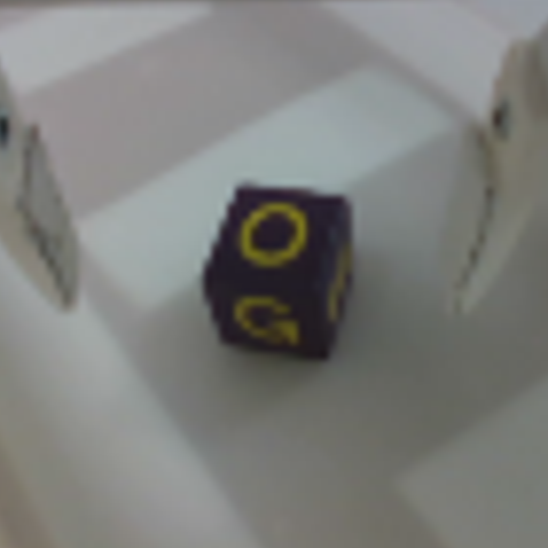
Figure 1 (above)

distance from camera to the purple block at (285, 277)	9 in
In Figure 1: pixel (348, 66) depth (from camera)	13 in
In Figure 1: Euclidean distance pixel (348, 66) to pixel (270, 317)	6 in
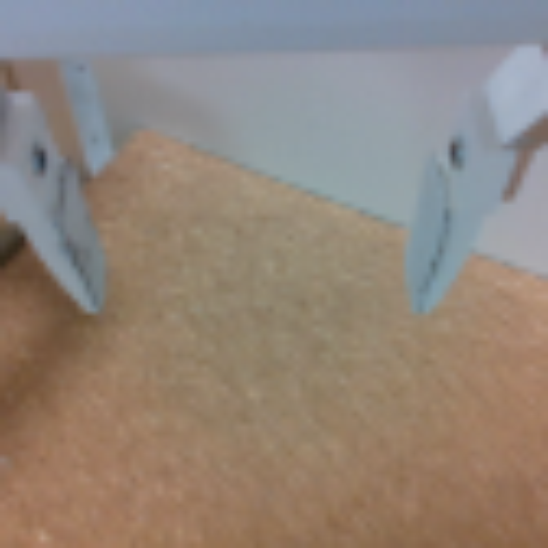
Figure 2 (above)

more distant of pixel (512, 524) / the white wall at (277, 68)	the white wall at (277, 68)
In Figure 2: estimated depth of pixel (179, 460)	15 in
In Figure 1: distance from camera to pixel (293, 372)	10 in
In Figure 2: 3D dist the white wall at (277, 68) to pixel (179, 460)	12 in
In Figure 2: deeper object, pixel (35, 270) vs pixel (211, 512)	pixel (35, 270)
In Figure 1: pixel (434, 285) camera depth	10 in
